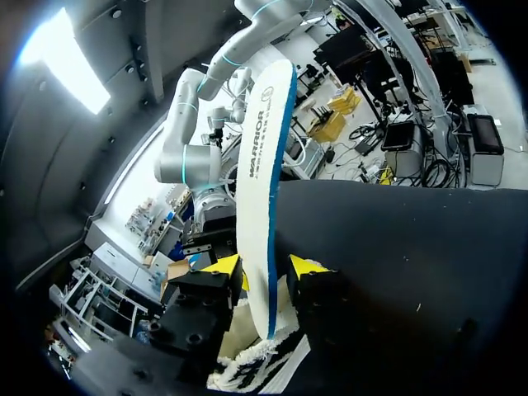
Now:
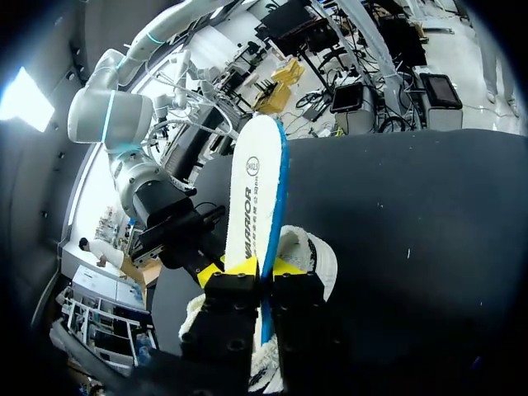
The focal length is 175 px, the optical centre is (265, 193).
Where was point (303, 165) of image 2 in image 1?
[346, 208]
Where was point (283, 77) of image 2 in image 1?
[339, 105]
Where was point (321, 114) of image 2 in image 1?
[372, 148]
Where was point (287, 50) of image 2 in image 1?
[344, 79]
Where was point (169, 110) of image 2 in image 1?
[226, 123]
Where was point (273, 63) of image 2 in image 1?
[330, 90]
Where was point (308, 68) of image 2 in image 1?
[364, 100]
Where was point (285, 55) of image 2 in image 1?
[342, 83]
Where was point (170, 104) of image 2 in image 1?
[227, 117]
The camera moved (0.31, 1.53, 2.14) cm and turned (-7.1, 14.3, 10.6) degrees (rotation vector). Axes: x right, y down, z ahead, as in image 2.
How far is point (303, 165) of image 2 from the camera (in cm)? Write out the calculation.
In image 1: (346, 208)
Lens distortion: too large to triangulate
Estimated depth ≈ 25.7 cm
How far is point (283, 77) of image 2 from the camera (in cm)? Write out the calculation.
In image 1: (339, 105)
Lens distortion: too large to triangulate
Estimated depth ≈ 217.9 cm
